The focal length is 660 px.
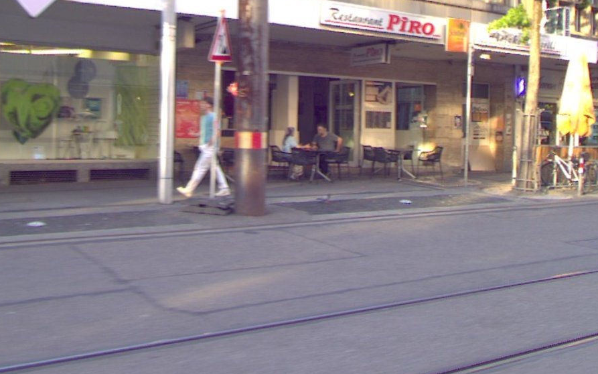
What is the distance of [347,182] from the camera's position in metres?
15.1

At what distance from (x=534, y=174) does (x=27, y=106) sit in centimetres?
1227

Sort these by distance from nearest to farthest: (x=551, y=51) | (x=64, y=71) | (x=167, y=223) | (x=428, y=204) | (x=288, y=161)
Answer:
(x=167, y=223) → (x=428, y=204) → (x=64, y=71) → (x=288, y=161) → (x=551, y=51)

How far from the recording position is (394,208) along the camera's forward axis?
38.2ft

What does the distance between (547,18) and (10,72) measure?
627 inches

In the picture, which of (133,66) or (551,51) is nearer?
(133,66)

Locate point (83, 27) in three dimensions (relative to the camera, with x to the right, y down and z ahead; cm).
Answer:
(-460, -324, 1351)

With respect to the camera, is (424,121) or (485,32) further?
(424,121)

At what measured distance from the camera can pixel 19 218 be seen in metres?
9.06

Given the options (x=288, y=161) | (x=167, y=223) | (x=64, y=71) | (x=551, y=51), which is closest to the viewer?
(x=167, y=223)

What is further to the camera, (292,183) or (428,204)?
(292,183)

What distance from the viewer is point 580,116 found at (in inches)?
665

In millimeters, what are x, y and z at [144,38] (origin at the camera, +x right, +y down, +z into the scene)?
(-3472, -3186, 14333)

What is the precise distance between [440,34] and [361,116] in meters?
3.30

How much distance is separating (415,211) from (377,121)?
7.06 meters

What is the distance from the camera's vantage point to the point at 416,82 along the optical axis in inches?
782

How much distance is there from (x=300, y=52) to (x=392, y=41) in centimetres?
232

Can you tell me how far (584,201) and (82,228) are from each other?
10.1m

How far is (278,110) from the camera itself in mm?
16919

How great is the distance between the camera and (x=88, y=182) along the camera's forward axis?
13.1 m

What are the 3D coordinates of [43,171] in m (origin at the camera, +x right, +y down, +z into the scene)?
(-5.46, -0.30, 13.74)

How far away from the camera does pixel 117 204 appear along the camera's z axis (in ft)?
35.0

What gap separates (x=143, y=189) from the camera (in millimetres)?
12507
